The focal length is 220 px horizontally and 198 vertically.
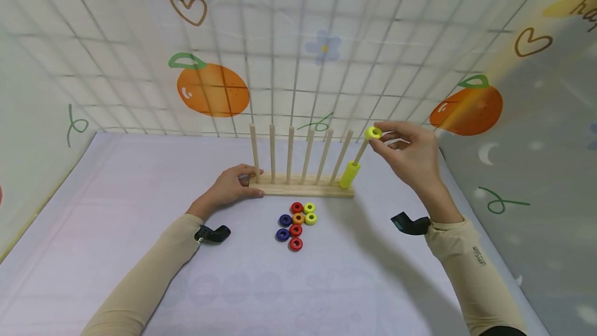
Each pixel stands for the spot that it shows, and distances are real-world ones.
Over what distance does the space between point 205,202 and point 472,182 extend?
66.6 cm

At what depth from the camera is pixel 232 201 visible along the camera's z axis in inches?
19.31

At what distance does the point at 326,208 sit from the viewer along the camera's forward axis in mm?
539

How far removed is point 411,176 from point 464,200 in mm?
406

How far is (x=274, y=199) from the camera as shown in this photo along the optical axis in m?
0.545

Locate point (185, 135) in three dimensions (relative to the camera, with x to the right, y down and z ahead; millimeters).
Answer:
(-337, -102, 657)

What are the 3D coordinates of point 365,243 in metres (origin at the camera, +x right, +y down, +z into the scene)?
(0.144, 0.186, 0.492)

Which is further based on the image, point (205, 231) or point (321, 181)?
point (321, 181)

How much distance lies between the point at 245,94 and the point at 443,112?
505 mm

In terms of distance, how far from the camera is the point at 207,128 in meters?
0.629

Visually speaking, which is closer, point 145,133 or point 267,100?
point 267,100

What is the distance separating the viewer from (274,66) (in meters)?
0.460

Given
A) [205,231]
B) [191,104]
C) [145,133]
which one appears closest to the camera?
[205,231]

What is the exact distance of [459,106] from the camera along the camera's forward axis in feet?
1.845

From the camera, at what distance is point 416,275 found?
0.456 meters

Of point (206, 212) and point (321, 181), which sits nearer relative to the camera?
point (206, 212)

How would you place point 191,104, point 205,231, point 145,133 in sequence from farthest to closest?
point 145,133
point 191,104
point 205,231

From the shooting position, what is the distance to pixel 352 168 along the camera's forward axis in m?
0.501

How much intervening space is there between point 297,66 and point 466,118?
0.460 metres

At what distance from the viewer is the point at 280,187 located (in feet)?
1.788

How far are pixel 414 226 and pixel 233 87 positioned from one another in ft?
1.559

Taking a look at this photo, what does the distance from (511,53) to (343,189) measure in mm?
454

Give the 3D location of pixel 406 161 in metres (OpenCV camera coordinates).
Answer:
(0.157, -0.010, 0.329)
